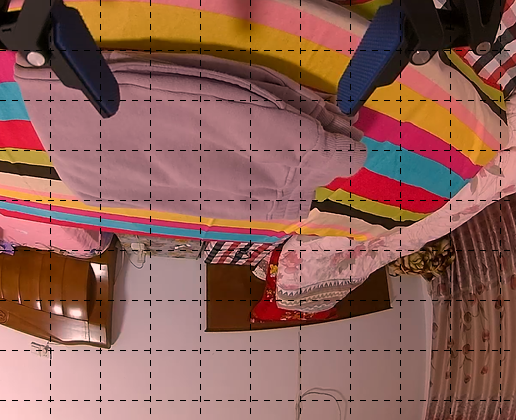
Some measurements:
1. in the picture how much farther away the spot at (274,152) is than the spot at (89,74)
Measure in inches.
The spot at (274,152) sits 5.2 in further back.
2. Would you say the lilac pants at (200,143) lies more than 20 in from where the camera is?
No
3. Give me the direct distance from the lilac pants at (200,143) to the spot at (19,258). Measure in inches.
Looks like 68.9 in.
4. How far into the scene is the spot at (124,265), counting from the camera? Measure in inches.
Estimated at 60.2 in.
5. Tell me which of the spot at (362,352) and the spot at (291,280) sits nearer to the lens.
That would be the spot at (291,280).
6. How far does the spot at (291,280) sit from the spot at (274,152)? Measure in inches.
It's about 46.0 in.
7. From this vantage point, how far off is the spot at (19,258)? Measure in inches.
Its depth is about 44.7 in.
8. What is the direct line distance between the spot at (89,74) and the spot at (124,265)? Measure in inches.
Close to 67.5 in.
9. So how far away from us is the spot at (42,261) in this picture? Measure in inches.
The depth is 46.8 in.
